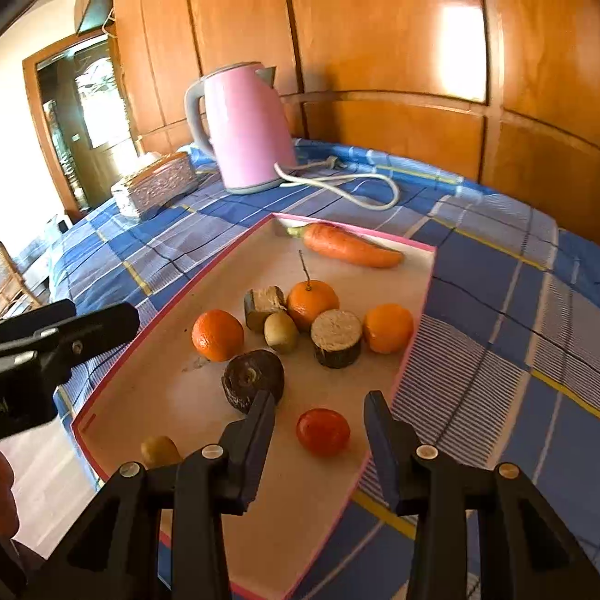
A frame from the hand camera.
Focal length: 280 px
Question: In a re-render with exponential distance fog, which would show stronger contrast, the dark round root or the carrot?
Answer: the dark round root

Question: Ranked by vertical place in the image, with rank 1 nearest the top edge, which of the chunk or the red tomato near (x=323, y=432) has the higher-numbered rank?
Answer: the red tomato

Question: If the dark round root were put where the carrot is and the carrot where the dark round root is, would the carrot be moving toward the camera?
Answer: yes

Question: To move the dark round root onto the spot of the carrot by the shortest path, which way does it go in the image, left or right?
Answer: right

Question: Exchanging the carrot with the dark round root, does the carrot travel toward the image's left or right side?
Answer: left

